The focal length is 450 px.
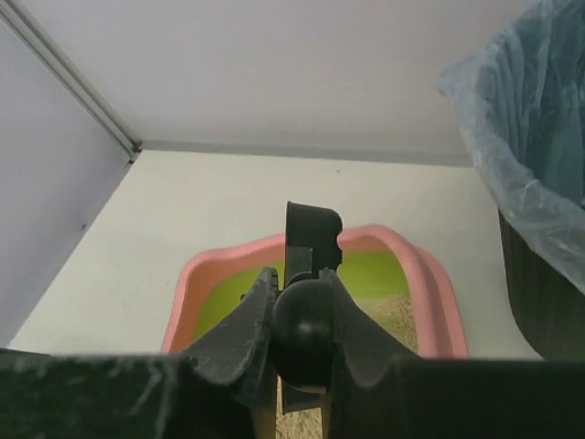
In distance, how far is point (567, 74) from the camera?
33.0 centimetres

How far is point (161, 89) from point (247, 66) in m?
0.193

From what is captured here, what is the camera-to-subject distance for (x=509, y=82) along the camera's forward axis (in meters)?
0.296

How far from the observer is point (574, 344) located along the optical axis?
32.6 cm

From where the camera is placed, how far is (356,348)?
0.082 m

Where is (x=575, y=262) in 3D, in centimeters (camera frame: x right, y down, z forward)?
(14.1, 2.2, 21.7)

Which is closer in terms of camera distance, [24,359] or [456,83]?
[24,359]

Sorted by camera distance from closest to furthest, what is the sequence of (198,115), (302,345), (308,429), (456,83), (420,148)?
(302,345) → (456,83) → (308,429) → (420,148) → (198,115)

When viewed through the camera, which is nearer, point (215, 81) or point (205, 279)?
point (205, 279)

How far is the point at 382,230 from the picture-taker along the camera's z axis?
0.375 meters

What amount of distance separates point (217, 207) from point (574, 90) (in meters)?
0.497

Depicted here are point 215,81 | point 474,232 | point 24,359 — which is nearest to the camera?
point 24,359

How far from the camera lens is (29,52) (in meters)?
0.738

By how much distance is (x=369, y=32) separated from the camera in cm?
49.7

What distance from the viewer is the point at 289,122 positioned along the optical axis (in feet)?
2.227

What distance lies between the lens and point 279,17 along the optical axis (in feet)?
1.727

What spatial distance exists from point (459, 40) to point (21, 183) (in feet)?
2.311

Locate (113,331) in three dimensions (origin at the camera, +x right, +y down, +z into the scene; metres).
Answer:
(-0.251, 0.157, 0.627)

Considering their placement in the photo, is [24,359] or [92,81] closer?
[24,359]

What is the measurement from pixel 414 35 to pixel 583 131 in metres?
0.198

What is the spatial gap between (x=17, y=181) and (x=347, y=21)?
0.599 m

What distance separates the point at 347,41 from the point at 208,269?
0.303 m

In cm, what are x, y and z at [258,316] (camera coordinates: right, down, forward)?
(-0.8, 2.2, 10.1)
